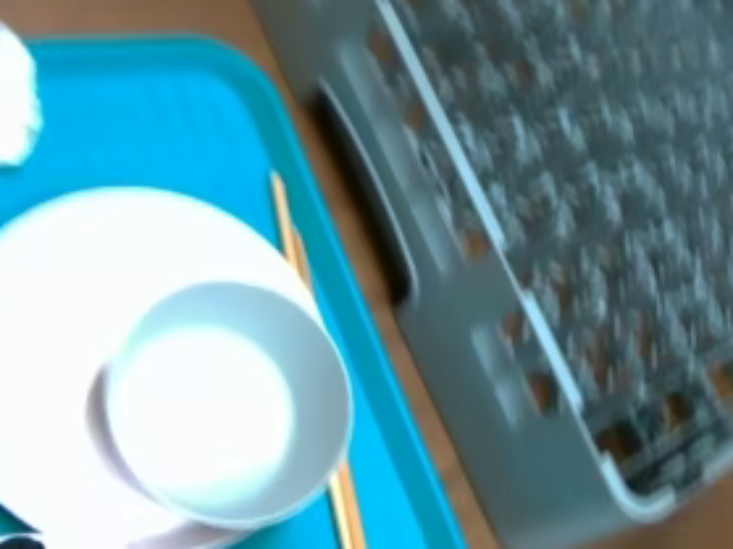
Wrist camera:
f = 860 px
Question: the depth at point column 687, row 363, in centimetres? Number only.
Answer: 60.3

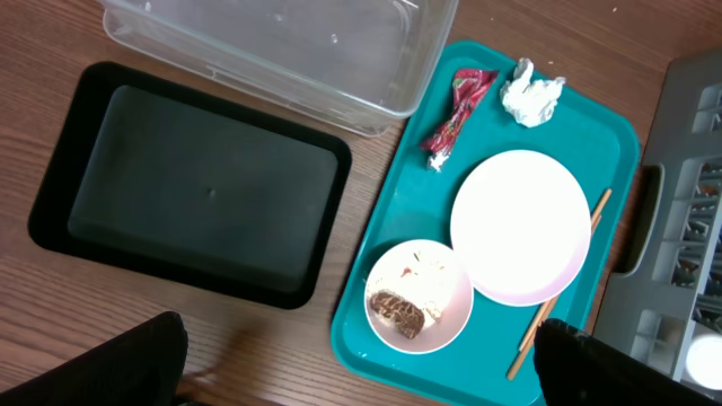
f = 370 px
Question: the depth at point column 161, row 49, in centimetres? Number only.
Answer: 37.7

